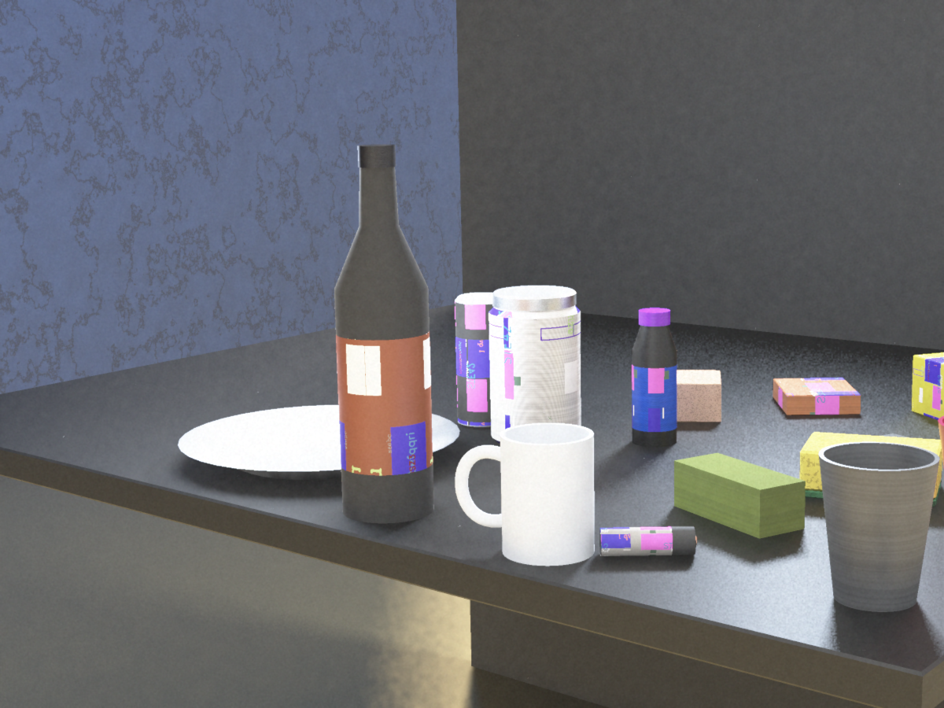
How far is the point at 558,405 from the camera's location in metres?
1.444

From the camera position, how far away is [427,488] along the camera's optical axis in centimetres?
124.1

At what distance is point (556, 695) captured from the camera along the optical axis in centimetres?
240.2

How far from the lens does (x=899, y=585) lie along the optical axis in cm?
99.9

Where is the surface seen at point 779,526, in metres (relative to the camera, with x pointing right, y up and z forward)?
(0.238, -0.133, 1.173)

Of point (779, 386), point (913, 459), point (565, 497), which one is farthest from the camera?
point (779, 386)

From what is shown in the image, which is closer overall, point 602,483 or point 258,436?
point 602,483

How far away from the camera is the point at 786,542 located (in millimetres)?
1154

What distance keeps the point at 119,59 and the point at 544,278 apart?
2.327m

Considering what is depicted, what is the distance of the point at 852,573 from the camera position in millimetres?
1004

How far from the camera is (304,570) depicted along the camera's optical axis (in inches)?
119.44

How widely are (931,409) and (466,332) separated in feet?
1.575

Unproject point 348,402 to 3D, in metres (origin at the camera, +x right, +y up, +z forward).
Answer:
(-0.100, -0.039, 1.220)

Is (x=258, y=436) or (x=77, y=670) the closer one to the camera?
(x=258, y=436)

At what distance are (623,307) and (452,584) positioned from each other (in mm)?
1131

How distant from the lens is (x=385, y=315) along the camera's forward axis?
119.5 centimetres

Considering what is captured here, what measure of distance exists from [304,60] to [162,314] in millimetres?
1098
